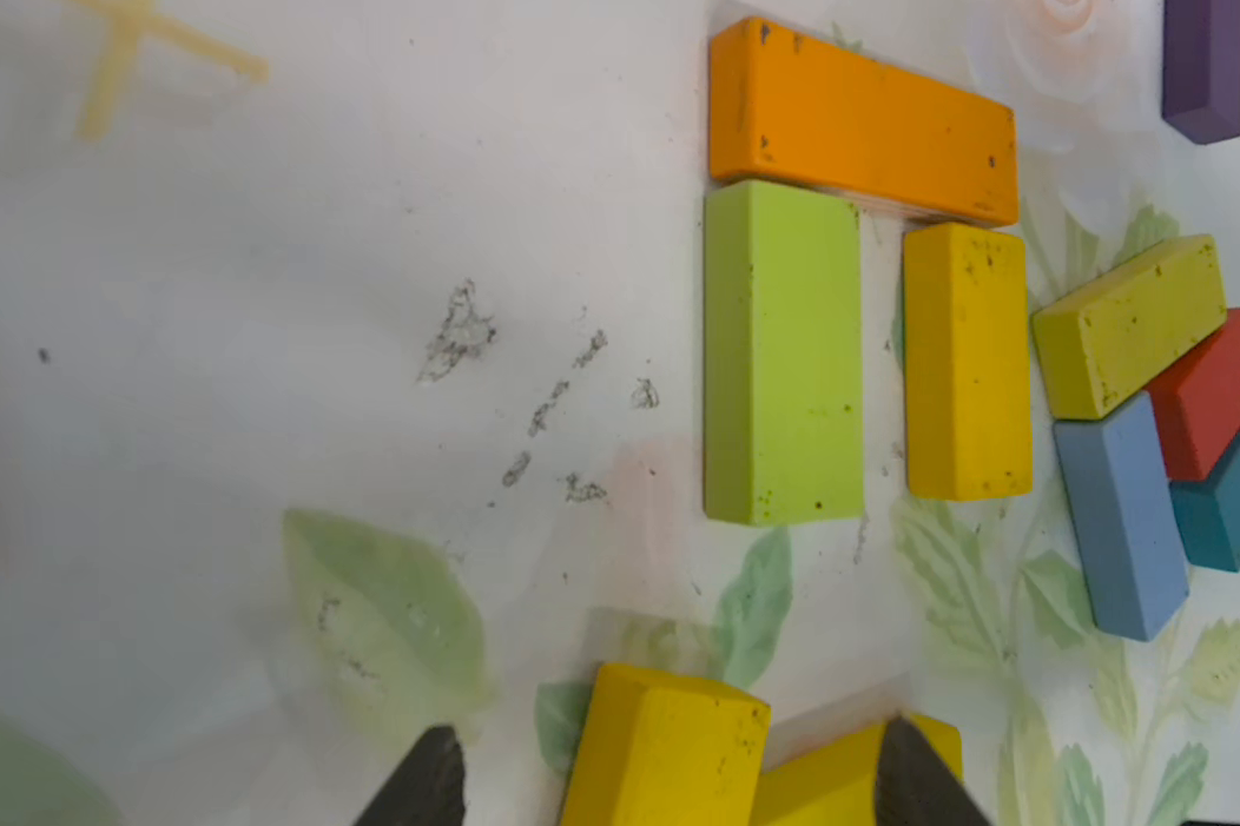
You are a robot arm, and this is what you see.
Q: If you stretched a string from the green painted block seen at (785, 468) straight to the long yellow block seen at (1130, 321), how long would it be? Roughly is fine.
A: Around 5 inches.
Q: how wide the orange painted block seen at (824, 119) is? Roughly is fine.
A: Around 1 inch.
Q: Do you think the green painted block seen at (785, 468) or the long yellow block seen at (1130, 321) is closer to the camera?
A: The green painted block.
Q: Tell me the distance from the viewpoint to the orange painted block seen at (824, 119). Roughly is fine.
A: Around 6 inches.
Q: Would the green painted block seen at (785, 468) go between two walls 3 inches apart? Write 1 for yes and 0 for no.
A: 1
